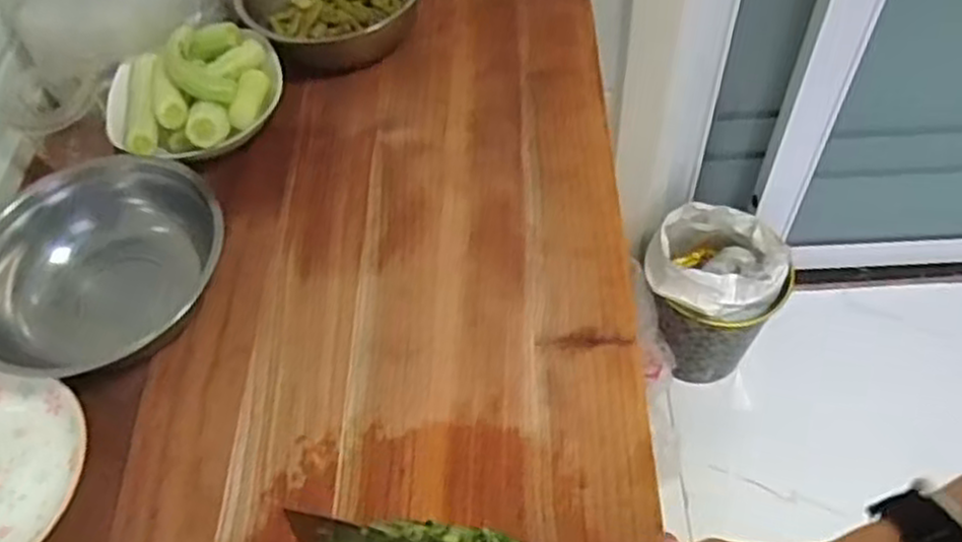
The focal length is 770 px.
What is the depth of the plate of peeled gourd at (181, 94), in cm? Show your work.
Edges: (109, 91), (282, 91)
Physical size ≈ 16.9 cm
Size in pixels = 282 − 109 = 173 px
Depth = focal length × physical size ÷ size in pixels = 770 × 16.9 ÷ 173 = 75.2 cm
